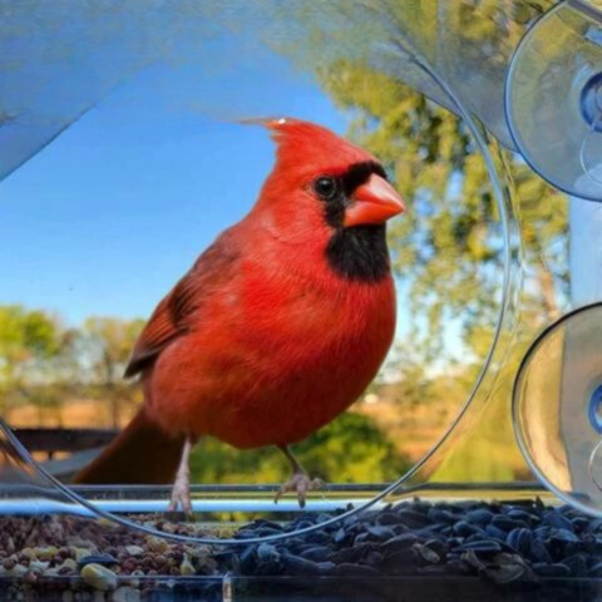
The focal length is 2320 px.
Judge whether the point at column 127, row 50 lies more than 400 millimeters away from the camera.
Yep.
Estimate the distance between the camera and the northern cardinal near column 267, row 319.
740 millimeters.
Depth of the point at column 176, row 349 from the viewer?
752 millimeters.
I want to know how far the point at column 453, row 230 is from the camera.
757 millimeters.
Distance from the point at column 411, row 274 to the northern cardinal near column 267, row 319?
50 millimeters.
